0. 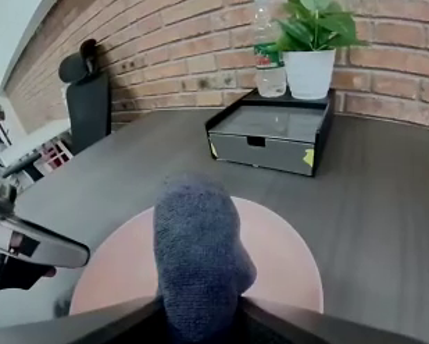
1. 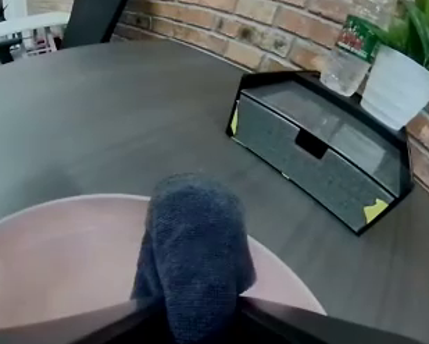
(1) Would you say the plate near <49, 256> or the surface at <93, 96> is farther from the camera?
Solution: surface at <93, 96>
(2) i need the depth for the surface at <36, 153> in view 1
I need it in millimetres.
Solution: 182
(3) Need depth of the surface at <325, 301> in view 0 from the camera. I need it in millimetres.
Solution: 173
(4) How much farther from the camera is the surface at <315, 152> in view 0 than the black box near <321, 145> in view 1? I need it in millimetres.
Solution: 106
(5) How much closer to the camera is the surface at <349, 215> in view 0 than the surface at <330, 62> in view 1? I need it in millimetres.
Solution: 51
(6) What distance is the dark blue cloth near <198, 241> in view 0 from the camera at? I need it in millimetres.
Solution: 86
